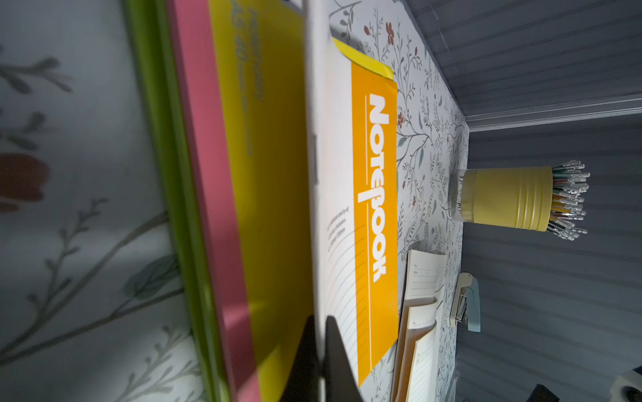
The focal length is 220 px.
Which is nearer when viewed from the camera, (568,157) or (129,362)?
(129,362)

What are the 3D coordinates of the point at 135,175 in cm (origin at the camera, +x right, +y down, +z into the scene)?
(-5.9, -0.8, 7.2)

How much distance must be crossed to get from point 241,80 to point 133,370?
0.317 ft

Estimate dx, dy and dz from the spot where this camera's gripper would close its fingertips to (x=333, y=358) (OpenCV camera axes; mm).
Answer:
(4, -4, -24)

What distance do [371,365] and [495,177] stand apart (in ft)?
1.458

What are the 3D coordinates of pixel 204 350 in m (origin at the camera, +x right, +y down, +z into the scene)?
(-0.046, 0.056, 0.089)

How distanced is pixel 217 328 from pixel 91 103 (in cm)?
7.5

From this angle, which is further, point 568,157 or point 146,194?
point 568,157

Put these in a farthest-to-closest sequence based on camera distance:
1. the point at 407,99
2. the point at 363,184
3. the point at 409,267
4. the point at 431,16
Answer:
the point at 431,16
the point at 409,267
the point at 407,99
the point at 363,184

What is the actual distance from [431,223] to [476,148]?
1.650ft

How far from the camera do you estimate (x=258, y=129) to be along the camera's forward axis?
8.0 centimetres

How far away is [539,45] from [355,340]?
50.9 centimetres

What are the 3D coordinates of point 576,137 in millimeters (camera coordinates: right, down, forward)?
(671, -154, 588)

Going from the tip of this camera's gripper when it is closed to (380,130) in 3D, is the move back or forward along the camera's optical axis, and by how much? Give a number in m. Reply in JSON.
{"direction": "forward", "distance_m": 0.048}

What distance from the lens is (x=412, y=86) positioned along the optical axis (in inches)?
10.60

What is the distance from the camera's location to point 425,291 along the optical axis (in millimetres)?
326

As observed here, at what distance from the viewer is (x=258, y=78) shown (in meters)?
0.078

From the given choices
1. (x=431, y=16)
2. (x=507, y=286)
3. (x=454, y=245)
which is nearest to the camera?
(x=431, y=16)

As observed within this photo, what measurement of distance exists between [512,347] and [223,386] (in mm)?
918

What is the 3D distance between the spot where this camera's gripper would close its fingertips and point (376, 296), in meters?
0.069

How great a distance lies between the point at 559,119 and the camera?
23.74 inches

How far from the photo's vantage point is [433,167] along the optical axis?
371 mm

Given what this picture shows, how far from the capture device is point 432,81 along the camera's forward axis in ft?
1.109

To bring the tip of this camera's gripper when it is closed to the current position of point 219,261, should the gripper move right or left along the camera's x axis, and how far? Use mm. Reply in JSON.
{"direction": "left", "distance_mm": 32}

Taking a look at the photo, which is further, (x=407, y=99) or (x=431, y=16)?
(x=431, y=16)

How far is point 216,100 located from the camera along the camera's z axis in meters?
0.068

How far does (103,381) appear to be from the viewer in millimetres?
69
